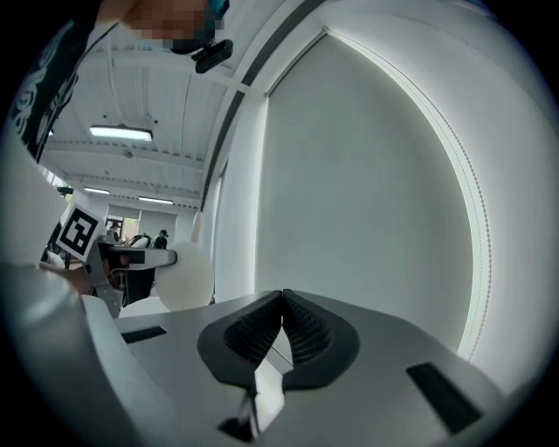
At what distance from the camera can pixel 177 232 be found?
429.3cm

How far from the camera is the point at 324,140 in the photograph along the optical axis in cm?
39.8

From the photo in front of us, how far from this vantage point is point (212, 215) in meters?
2.33

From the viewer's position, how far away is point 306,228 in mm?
425

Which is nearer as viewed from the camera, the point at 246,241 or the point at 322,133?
the point at 322,133

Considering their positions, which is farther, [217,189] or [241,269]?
[217,189]

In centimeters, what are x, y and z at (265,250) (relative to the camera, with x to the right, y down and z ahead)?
(-7.9, 12.4, 62.6)

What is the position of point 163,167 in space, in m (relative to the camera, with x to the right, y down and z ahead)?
(-2.718, -1.324, 2.318)

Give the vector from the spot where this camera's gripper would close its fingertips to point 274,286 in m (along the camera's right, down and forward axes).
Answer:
(-0.022, 0.209, 0.419)

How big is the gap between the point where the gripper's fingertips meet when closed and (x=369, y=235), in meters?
0.26

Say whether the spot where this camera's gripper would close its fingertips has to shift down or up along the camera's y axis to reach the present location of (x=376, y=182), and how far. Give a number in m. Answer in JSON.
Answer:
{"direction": "up", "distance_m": 0.148}

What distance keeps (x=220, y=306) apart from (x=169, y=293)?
0.19m

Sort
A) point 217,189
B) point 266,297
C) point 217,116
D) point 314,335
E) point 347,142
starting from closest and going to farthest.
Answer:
point 314,335 < point 266,297 < point 347,142 < point 217,116 < point 217,189

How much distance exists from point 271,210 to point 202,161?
2.68 metres

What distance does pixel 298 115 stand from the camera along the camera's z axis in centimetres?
54.6

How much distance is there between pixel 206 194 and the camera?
3.39 meters

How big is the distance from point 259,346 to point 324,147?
0.50m

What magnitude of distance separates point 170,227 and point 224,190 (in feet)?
17.38

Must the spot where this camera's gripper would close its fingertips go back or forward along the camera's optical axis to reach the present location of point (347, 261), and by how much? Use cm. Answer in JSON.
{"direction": "forward", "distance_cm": 19.0}

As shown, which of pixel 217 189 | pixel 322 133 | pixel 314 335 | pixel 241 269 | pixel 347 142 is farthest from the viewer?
pixel 217 189

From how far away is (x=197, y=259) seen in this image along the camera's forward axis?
209 millimetres

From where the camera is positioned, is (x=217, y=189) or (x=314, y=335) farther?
(x=217, y=189)

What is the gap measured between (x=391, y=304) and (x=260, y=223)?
0.63 metres

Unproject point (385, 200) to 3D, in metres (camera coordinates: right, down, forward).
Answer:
(0.222, -0.051, 0.238)

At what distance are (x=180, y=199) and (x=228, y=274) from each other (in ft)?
14.44

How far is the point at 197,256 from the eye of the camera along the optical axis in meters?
0.21

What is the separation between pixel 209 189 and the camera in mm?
2701
